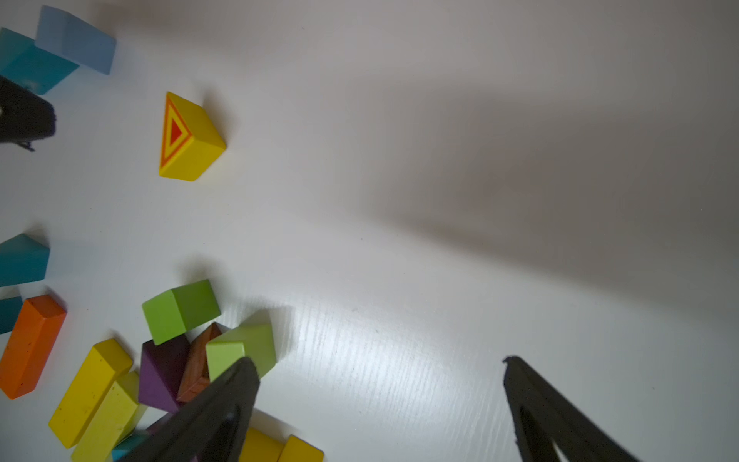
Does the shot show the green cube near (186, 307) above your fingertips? Yes.
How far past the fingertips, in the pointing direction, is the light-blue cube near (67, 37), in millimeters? 166 millimeters along the approach axis.
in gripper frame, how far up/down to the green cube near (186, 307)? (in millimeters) It's 41 millimeters down.
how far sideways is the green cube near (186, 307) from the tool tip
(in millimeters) Something like 133 millimeters left.
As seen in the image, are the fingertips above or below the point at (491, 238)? The fingertips appear below the point at (491, 238) in the image.
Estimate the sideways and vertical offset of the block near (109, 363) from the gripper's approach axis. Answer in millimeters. Move the gripper 217 millimeters left and 99 millimeters down.
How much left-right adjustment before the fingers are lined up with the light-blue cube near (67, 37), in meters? I'd say 0.228 meters left.
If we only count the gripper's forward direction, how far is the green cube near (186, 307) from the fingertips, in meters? That'd be 0.077 meters.
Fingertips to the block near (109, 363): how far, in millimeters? About 251 millimeters straight-line.
